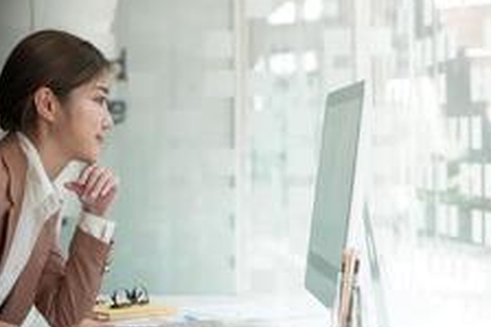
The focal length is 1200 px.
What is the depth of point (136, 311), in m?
2.74
